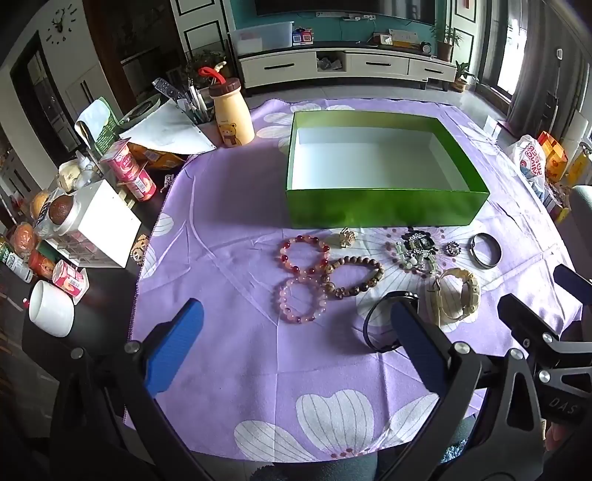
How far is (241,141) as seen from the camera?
0.434m

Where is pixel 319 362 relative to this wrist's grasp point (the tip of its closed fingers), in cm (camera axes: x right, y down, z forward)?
(2.5, 9.8, 8.0)

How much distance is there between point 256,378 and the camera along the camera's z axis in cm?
20.5

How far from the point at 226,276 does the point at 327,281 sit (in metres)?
0.126

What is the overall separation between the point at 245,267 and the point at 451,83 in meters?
2.729

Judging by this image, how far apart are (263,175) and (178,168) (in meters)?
0.215

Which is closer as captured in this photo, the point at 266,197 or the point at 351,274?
the point at 351,274

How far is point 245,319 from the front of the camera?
0.800ft

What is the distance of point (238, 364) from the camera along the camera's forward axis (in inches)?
8.42

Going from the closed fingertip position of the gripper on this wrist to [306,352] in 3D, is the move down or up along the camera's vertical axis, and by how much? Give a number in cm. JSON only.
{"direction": "down", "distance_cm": 9.0}

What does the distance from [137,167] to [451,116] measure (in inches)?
31.37

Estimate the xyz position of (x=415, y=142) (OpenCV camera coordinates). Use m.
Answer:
(0.238, -0.184, 0.381)

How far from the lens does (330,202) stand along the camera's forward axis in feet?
0.850

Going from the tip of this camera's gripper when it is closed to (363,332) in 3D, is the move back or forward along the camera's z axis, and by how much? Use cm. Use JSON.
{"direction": "forward", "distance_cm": 8.8}

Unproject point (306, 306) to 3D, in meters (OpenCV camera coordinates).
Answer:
(0.011, 0.081, 0.247)

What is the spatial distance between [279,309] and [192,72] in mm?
2002

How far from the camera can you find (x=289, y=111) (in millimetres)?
513

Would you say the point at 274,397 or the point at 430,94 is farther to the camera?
the point at 430,94

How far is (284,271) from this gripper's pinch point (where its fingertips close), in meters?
0.144

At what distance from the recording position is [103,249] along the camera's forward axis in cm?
25.7

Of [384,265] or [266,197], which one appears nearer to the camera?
[384,265]

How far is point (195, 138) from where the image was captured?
39.1cm

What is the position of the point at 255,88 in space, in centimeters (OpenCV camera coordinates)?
(-34.3, -122.4, 160.5)

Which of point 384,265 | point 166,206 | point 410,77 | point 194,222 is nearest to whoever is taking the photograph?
point 384,265

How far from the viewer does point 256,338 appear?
0.230 m

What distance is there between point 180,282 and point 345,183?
0.284 metres

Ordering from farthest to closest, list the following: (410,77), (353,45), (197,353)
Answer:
1. (410,77)
2. (353,45)
3. (197,353)
